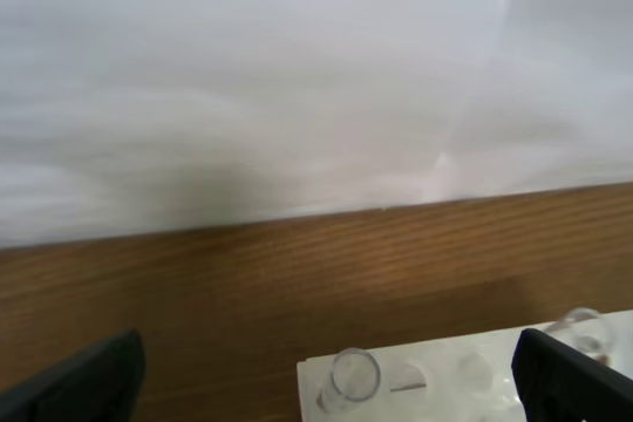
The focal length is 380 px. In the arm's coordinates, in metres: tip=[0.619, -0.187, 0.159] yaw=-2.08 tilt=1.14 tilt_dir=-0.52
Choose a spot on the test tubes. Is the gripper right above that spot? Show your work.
Test tubes: at (356, 374)
Spot straight below the gripper: (320, 413)
Error right in the picture ≈ 0.015 m
Error up in the picture ≈ 0.015 m
Picture right, in the arm's axes = (cos(yaw), sin(yaw)) = (cos(-2.08), sin(-2.08)) = (-0.487, -0.873)
Picture up, in the arm's axes = (-sin(yaw), cos(yaw)) = (0.873, -0.487)
Move = error right * picture right + error up * picture up = 0.015 * (-0.487, -0.873) + 0.015 * (0.873, -0.487) = (0.006, -0.020) m
Target = tip + move = (0.619, -0.187) + (0.006, -0.020) = (0.625, -0.207) m
Length of the move = sqrt(0.006^2 + (-0.020)^2) = 0.021 m
Lined up (within 0.02 m)? 0.021 >= 0.02, so no
